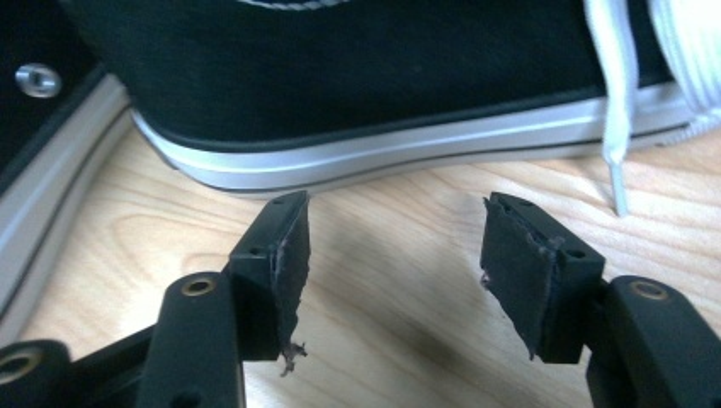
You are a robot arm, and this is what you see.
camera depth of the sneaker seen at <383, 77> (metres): 0.092
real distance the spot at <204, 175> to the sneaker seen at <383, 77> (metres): 0.058
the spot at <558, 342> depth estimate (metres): 0.072
